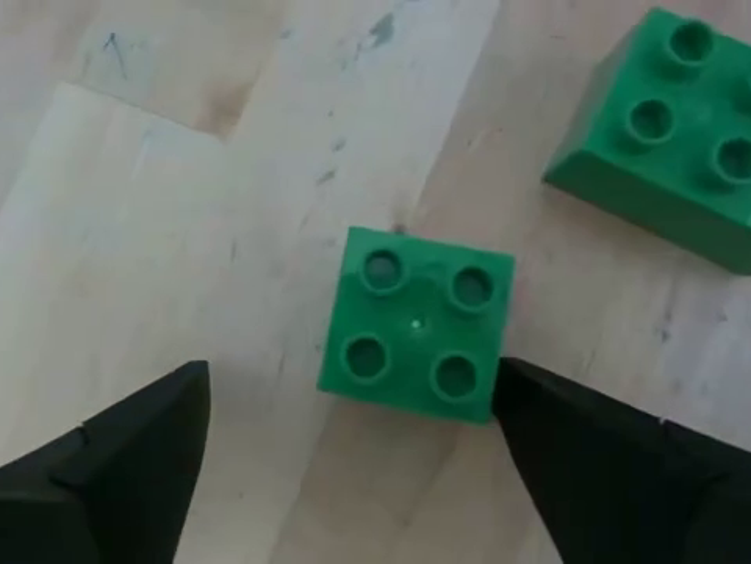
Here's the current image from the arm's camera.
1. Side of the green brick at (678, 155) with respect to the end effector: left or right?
right
